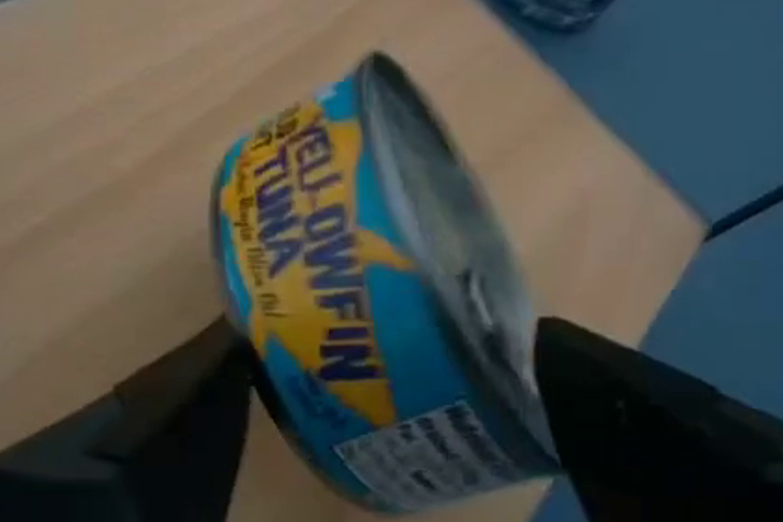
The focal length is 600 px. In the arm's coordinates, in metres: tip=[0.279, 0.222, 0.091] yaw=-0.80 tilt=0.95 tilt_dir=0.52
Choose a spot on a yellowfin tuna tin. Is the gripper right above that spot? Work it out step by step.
Yellowfin tuna tin: at (372, 283)
Going straight down, the gripper lands at: (403, 348)
Gap right in the image ≈ -0.016 m
Gap up in the image ≈ -0.004 m
Image right, in the arm's axes = (cos(yaw), sin(yaw)) = (cos(-0.80), sin(-0.80)) = (0.697, -0.717)
Image up, in the arm's axes = (-sin(yaw), cos(yaw)) = (0.717, 0.697)
Move = gap right × image right + gap up × image up = -0.016 × (0.697, -0.717) + (-0.004) × (0.717, 0.697) = (-0.014, 0.009) m
New position = tip + move = (0.279, 0.222) + (-0.014, 0.009) = (0.265, 0.231) m
Distance to move = √((-0.014)² + 0.009²) = 0.017 m
Lined up (within 0.02 m)? 0.017 < 0.02, so yes
